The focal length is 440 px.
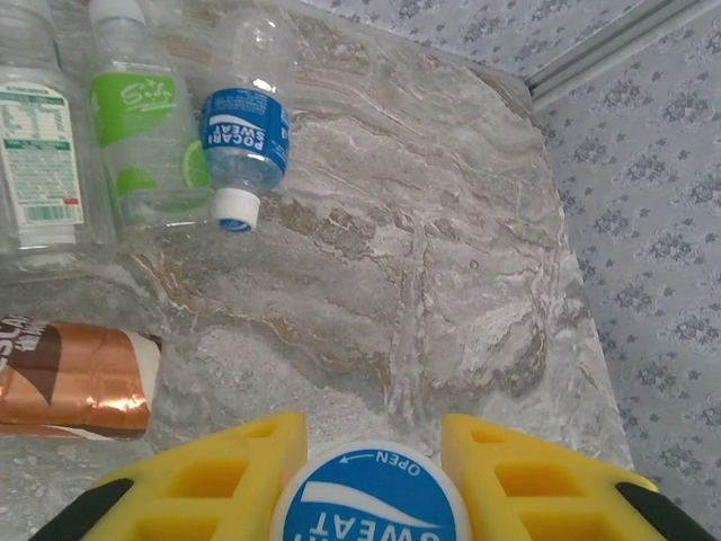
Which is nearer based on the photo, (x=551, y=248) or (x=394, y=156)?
(x=394, y=156)

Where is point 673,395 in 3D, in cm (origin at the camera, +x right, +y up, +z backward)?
(42.6, -17.2, -60.6)

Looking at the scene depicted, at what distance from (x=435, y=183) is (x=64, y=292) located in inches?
14.07

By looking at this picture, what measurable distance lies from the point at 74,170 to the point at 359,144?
26.2cm

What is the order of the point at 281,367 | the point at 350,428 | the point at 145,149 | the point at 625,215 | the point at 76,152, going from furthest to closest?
1. the point at 625,215
2. the point at 350,428
3. the point at 281,367
4. the point at 145,149
5. the point at 76,152

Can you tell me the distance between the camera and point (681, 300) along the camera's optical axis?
1.945ft

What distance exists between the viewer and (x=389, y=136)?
0.459 metres

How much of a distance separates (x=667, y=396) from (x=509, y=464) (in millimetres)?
690

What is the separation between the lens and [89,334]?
21.5 centimetres

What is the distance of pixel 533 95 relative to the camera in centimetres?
71.5

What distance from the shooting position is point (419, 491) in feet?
0.207

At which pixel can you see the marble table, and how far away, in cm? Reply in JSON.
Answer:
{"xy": [473, 259], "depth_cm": 49.3}

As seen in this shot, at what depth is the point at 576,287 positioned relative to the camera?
611mm

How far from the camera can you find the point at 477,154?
0.546 meters

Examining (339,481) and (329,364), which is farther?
(329,364)

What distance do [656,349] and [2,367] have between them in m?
0.717

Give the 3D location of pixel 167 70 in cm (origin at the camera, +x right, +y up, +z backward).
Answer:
(-12.3, 12.4, -27.0)

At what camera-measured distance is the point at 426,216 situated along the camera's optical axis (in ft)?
1.519

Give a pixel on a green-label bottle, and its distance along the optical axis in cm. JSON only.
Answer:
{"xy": [141, 113], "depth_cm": 25.3}
